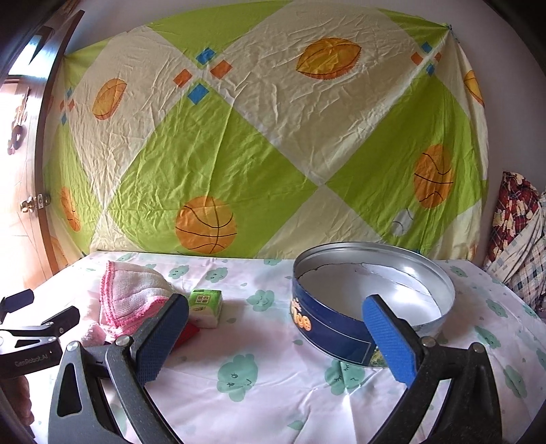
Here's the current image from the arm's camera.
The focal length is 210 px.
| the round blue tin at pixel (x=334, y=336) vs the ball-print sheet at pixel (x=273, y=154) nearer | The round blue tin |
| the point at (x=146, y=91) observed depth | 33.9 cm |
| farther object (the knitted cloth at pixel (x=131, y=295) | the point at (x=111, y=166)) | The point at (x=111, y=166) |
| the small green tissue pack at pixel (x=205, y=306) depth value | 27.7 cm |
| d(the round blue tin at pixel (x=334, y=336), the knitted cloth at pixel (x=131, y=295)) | 24.3 cm |
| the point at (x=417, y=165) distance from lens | 39.2 cm |
